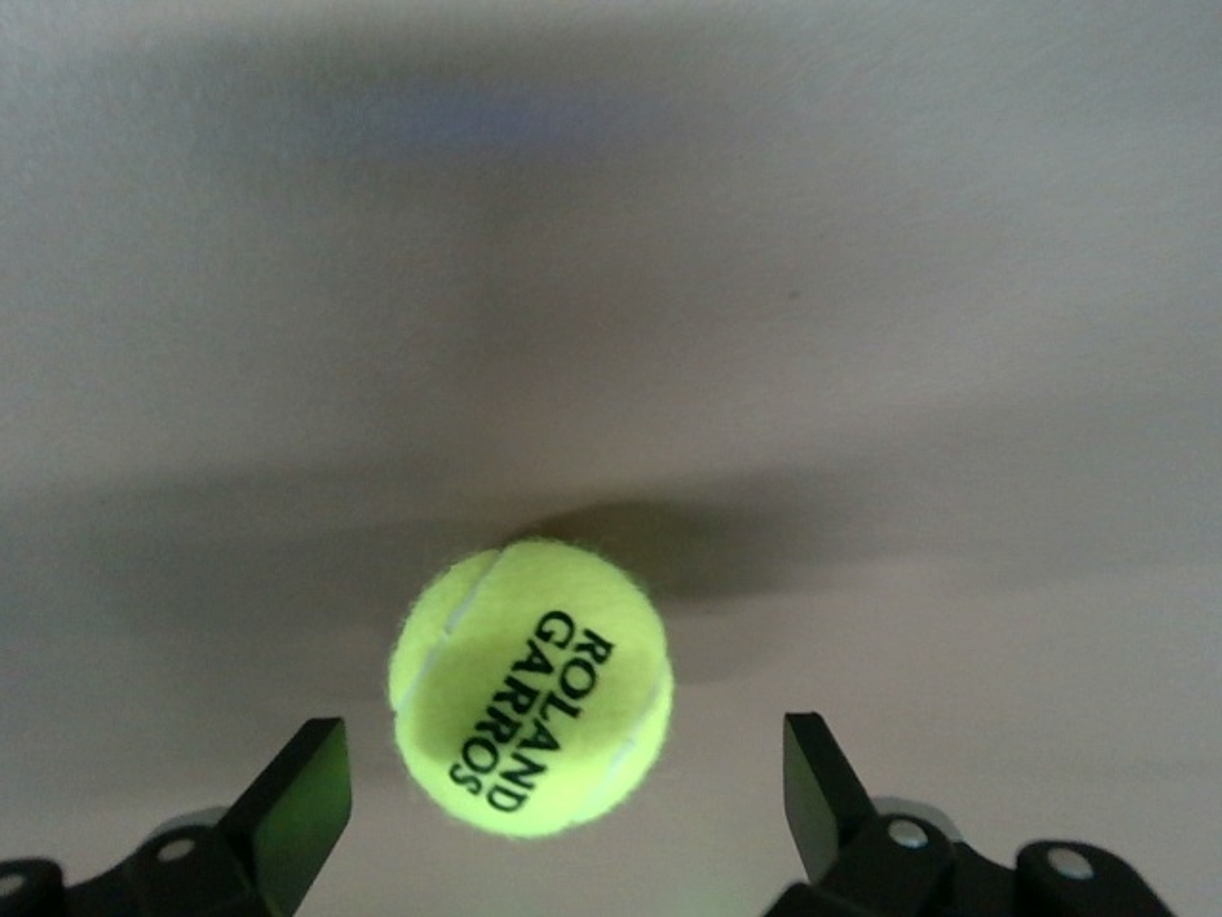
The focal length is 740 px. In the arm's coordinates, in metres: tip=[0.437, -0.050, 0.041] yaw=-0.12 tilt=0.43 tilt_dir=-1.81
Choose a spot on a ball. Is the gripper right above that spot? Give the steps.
Ball: at (531, 684)
Where the gripper would land: (567, 730)
Error right in the image ≈ -0.008 m
Error up in the image ≈ 0.012 m
Image right, in the arm's axes = (cos(yaw), sin(yaw)) = (cos(-0.12), sin(-0.12)) = (0.993, -0.120)
Image up, in the arm's axes = (-sin(yaw), cos(yaw)) = (0.120, 0.993)
Move = error right * image right + error up * image up = -0.008 * (0.993, -0.120) + 0.012 * (0.120, 0.993) = (-0.007, 0.013) m
Goal = tip + move = (0.437, -0.050) + (-0.007, 0.013) = (0.430, -0.037) m
Length of the move = sqrt((-0.007)^2 + 0.013^2) = 0.015 m
Lined up (within 0.02 m)? 0.015 < 0.02, so yes
